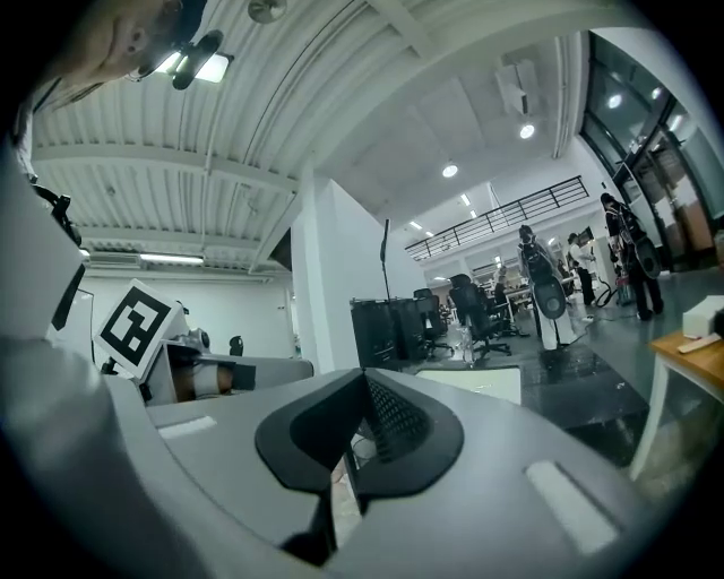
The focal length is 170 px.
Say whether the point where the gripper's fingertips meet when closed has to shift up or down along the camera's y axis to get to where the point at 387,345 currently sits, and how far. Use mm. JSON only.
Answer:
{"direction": "down", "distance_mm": 566}

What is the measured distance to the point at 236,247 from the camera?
8.472 ft

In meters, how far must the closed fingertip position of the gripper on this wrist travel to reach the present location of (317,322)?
1.206

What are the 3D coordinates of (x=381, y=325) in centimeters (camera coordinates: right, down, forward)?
(17.3, 40.8, 174.1)

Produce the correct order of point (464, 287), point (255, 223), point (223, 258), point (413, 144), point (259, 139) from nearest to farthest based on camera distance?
point (259, 139), point (464, 287), point (255, 223), point (223, 258), point (413, 144)

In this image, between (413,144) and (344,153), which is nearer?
(344,153)

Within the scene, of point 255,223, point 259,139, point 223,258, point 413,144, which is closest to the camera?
point 259,139

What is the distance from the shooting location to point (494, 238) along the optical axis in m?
4.740

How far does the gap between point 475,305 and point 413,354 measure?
99.9 centimetres

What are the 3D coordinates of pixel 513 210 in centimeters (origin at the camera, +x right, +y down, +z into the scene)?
(496.7, -251.9, 441.9)

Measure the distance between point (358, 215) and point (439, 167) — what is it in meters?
3.936

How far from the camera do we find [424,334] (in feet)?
8.406

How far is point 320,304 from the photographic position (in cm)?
121.0

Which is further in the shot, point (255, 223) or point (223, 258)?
point (223, 258)

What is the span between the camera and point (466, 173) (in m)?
4.891

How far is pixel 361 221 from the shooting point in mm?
3400

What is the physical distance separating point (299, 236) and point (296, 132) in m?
1.211

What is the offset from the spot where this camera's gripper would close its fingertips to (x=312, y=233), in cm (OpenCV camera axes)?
(-41.9, -47.9, 122.5)

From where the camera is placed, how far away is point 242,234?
8.367 feet

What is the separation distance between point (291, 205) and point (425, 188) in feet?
18.779

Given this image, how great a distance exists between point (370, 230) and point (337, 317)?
8.930 ft

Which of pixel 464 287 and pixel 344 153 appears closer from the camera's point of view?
pixel 344 153

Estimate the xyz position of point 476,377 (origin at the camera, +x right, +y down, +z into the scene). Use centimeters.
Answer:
(45.2, 37.1, 57.4)

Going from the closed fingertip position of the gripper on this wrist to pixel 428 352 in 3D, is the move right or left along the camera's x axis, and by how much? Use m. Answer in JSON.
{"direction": "right", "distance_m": 0.947}

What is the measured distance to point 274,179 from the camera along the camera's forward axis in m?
1.588

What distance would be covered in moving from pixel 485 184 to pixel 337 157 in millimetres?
6648

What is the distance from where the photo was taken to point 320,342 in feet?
3.952
